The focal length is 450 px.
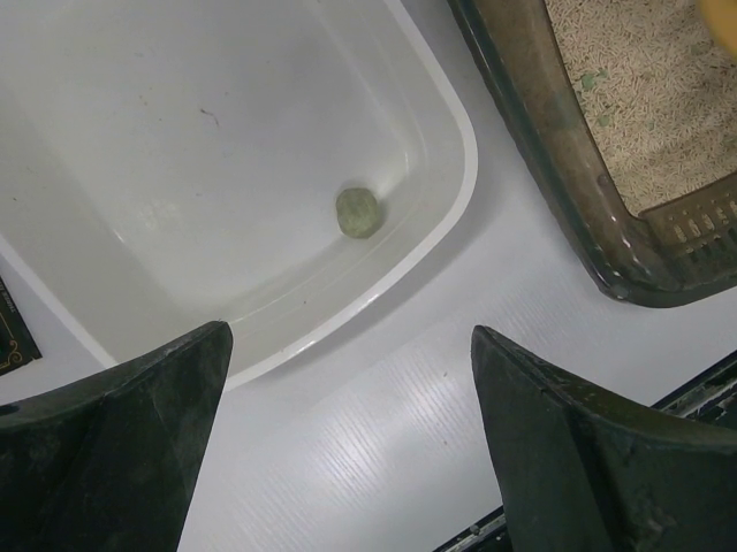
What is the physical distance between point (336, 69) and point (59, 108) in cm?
20.9

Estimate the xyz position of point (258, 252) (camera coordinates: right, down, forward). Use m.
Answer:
(-0.085, -0.021, 0.352)

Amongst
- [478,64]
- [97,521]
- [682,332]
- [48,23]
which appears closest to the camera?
[97,521]

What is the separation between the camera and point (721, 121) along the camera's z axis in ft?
1.14

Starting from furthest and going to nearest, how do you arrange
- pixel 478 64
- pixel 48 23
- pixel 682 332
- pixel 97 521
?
pixel 682 332, pixel 48 23, pixel 478 64, pixel 97 521

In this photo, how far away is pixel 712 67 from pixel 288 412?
42.3 centimetres

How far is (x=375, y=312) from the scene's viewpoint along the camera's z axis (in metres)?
0.36

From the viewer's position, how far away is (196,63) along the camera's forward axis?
33.3 centimetres

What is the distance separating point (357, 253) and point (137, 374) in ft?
0.87

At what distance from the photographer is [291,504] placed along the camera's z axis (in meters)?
0.38

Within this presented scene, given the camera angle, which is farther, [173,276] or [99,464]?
[173,276]

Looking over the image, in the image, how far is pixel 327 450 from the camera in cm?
37.3

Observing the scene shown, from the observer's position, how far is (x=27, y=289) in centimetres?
34.7

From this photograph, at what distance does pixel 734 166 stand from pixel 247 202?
0.38 m

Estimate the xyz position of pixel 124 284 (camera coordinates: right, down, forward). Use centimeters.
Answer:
(-18.6, 0.4, 34.5)

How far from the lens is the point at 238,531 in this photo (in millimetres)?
377

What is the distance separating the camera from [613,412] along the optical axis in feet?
0.26

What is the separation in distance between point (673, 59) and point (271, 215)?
0.33 meters

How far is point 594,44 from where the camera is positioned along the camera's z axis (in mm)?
327

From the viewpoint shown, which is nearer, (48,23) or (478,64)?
(478,64)

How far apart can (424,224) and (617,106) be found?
0.18 meters

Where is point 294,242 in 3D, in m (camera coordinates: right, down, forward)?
(-0.057, -0.029, 0.352)

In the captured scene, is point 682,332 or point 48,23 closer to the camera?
point 48,23
